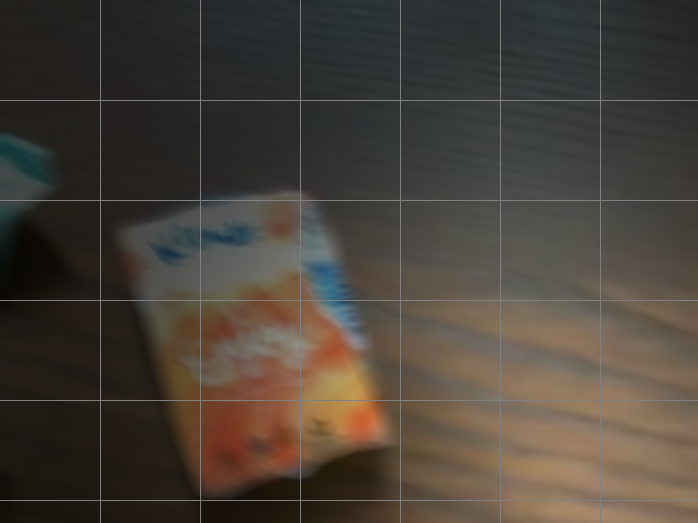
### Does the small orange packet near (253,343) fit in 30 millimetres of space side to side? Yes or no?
No.

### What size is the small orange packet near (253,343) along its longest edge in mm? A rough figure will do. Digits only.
73

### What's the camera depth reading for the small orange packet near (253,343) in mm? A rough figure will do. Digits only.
207

